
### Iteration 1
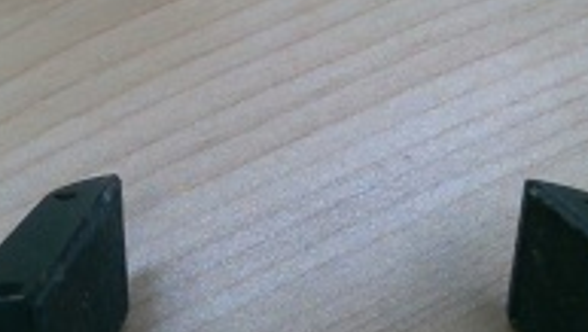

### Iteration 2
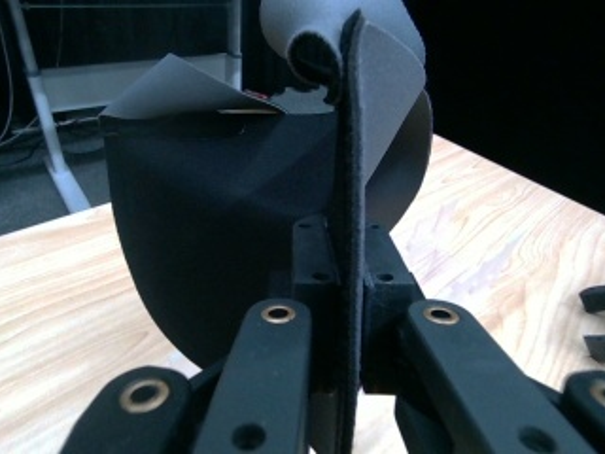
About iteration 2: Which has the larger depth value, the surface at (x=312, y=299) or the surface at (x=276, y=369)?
The surface at (x=312, y=299)
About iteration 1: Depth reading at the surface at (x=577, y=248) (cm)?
8.8 centimetres
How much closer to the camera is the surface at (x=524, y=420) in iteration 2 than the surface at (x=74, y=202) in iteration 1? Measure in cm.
3.8 centimetres
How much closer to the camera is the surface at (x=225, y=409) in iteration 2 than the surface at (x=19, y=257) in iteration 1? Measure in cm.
2.2 centimetres
